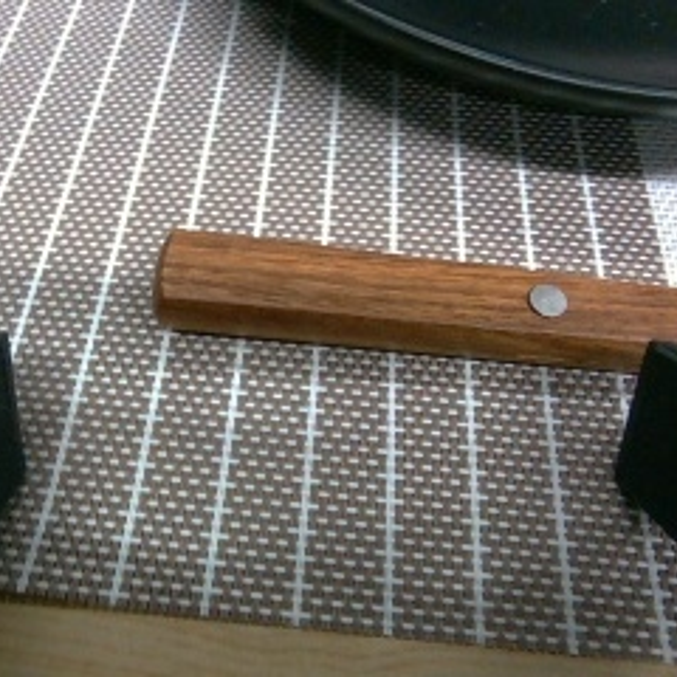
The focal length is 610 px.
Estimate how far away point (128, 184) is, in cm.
12.1
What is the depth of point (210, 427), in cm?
9.8
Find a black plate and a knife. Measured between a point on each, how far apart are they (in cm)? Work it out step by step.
Black plate: at (672, 57), depth ≈ 12.3 cm
Knife: at (260, 289), depth ≈ 9.7 cm
Difference across the image ≈ 9.7 cm
Depth difference = 12.3 - 9.7 = 2.6 cm
Straight-line distance = sqrt(difference across the image^2 + depth difference^2) = sqrt(9.7^2 + 2.6^2) = 10.0 cm
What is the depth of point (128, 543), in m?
0.090
